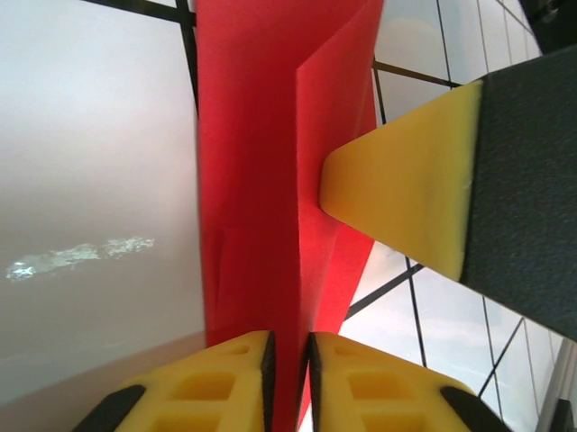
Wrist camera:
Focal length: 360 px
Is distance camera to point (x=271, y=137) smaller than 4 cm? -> nope
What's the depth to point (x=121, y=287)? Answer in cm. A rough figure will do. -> It's 8 cm away.
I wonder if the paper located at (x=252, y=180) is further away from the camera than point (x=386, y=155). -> yep
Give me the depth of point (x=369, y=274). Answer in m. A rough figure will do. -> 0.15 m, roughly.
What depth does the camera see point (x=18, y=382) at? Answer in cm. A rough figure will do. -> Point (x=18, y=382) sits about 6 cm away.
